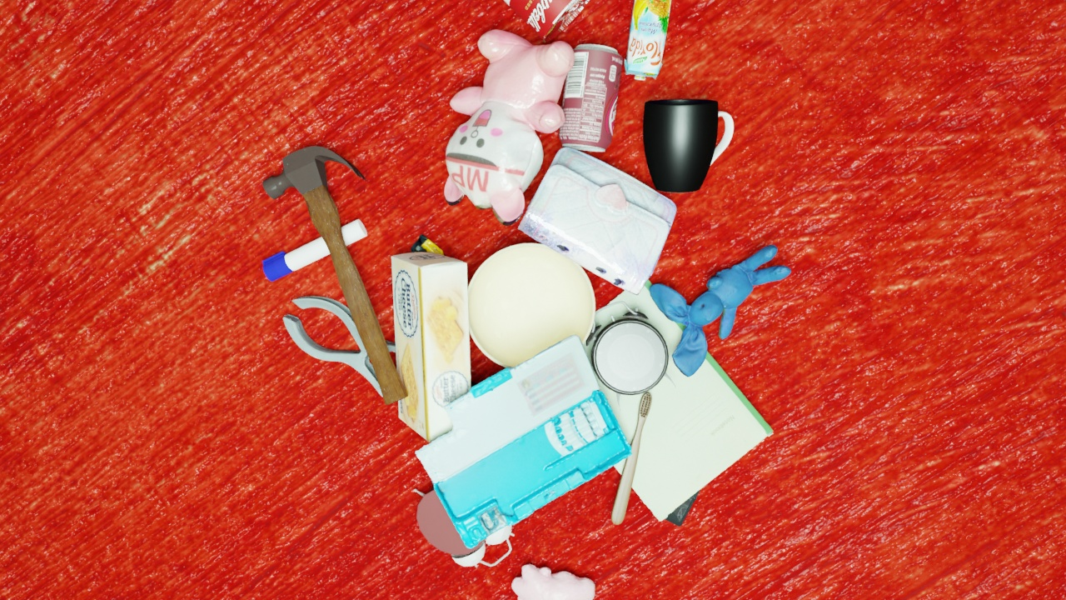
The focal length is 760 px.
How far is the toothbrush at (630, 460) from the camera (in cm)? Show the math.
Edge pixels: (648, 392), (615, 524)
Real span across the view ≈ 16.7 cm
Span in pixels = √((648 − 615)² + (524 − 392)²) = 136 px
Distance = focal length × real span ÷ span in pixels = 760 × 16.7 ÷ 136 = 93.3 cm
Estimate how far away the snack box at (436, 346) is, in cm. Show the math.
Edge pixels: (426, 252), (433, 440)
Real span across the view ≈ 22.1 cm
Span in pixels = √((433 − 426)² + (440 − 252)²) = 188 px
Distance = focal length × real span ÷ span in pixels = 760 × 22.1 ÷ 188 = 89.3 cm
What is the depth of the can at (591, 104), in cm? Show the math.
Edge pixels: (599, 44), (582, 150)
Real span across the view ≈ 12.5 cm
Span in pixels = √((599 − 582)² + (150 − 44)²) = 107 px
Distance = focal length × real span ÷ span in pixels = 760 × 12.5 ÷ 107 = 88.8 cm
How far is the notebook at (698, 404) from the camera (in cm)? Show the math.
Edge pixels: (598, 310), (730, 466)
Real span across the view ≈ 25.3 cm
Span in pixels = √((730 − 598)² + (466 − 310)²) = 204 px
Distance = focal length × real span ÷ span in pixels = 760 × 25.3 ÷ 204 = 94.3 cm
